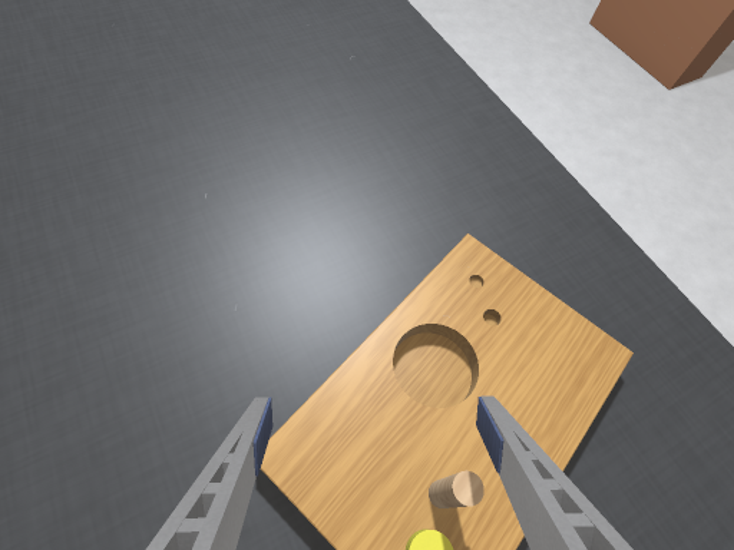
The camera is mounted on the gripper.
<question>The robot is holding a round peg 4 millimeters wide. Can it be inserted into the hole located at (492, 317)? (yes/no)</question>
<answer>Yes.</answer>
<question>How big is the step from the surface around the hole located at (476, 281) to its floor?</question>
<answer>3 millimeters.</answer>
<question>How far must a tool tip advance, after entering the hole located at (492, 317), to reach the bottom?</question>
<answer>6 millimeters.</answer>
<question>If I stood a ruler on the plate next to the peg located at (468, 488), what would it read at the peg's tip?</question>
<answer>40 millimeters.</answer>
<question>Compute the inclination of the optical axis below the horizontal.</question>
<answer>61°.</answer>
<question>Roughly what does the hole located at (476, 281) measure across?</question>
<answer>8 millimeters.</answer>
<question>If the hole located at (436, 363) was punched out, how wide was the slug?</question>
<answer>40 millimeters.</answer>
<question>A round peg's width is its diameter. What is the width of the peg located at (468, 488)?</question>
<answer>10 millimeters.</answer>
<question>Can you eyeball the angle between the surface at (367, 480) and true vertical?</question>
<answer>90°.</answer>
